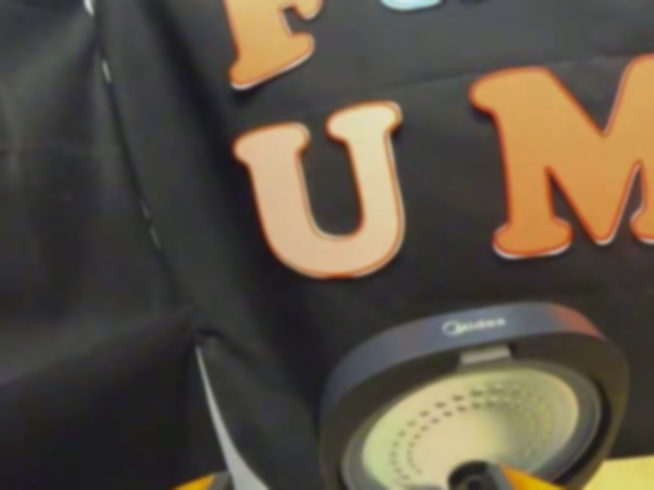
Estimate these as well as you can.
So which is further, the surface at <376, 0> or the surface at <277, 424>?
The more distant is the surface at <277, 424>.
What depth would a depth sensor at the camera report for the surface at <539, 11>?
It's about 27.1 inches away.
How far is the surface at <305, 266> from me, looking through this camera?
I'd say 38.3 inches.
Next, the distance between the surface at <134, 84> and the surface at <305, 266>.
Close to 24.1 inches.
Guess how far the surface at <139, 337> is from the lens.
About 37.4 inches.
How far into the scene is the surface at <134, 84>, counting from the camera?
Approximately 42.7 inches.
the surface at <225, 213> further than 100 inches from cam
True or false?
false
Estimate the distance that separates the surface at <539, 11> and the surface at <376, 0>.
Around 11.2 inches, point to point.
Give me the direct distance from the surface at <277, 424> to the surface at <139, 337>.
I get 15.6 inches.
